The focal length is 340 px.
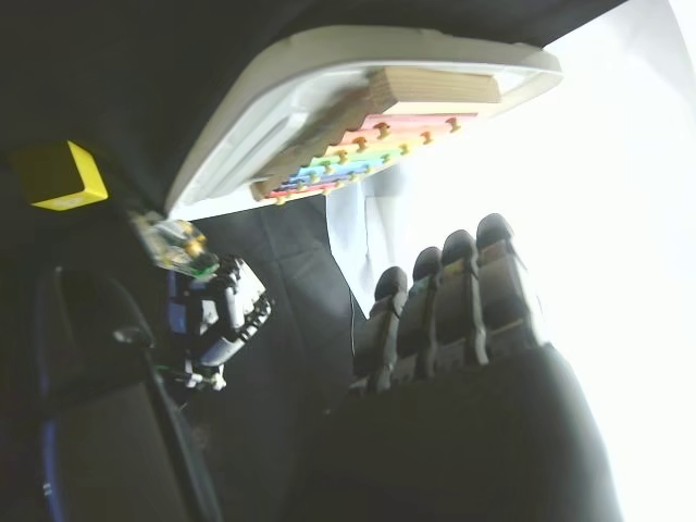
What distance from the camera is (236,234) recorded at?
0.78 meters

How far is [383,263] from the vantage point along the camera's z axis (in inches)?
24.68
